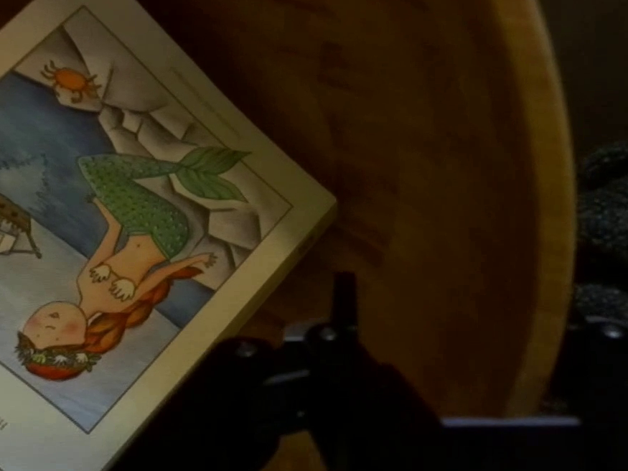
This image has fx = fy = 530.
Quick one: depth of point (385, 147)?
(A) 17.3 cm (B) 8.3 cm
(A)
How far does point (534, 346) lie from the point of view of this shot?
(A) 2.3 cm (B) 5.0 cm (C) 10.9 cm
(C)
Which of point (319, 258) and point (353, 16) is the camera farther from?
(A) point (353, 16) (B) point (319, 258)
(B)
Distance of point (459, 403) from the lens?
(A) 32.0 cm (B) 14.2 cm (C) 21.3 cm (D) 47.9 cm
(B)
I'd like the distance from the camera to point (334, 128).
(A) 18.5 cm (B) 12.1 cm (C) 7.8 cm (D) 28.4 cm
(A)
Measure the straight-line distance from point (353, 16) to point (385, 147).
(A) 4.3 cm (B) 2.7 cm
(A)
